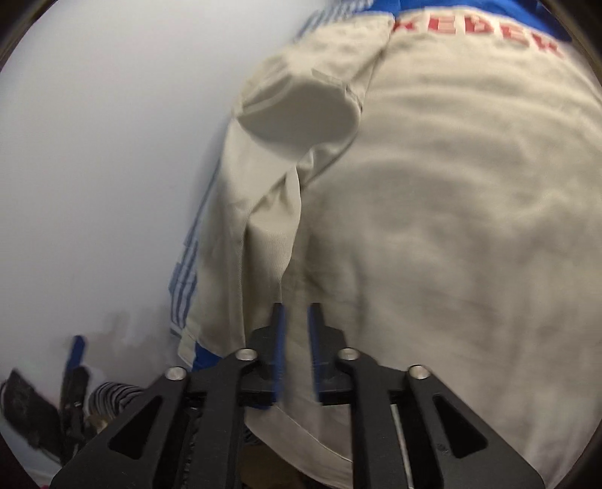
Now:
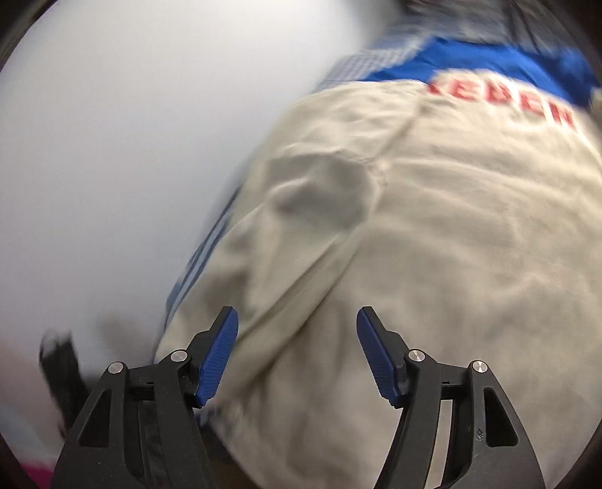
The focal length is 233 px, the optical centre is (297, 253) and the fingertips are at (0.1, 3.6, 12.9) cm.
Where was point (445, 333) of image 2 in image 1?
[474, 263]
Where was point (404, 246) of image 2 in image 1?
[410, 174]
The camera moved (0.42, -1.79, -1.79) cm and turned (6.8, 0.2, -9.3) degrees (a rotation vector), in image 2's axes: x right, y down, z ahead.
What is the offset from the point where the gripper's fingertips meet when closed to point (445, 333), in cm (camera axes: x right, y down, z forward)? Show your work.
In image 1: (474, 263)
Lens distortion: too large to triangulate
Depth ≈ 12.5 cm
Right of the camera ≈ 9.9 cm
Down from the camera ≈ 5.3 cm
From the fingertips = (right, down, depth) − fingertips = (9.9, 5.3, 12.5) − (0.1, 3.6, 12.9) = (9.8, 1.7, -0.4) cm
If I closed now, would that point be between the fingertips? no
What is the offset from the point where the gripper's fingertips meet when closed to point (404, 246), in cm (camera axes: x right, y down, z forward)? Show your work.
In image 1: (410, 174)
Lens distortion: too large to triangulate
Depth ≈ 16.4 cm
Right of the camera ≈ 8.2 cm
Down from the camera ≈ -0.6 cm
From the fingertips = (right, down, depth) − fingertips = (8.2, -0.6, 16.4) − (0.1, 3.6, 12.9) = (8.1, -4.2, 3.5) cm
If I closed now, would that point be between the fingertips? no
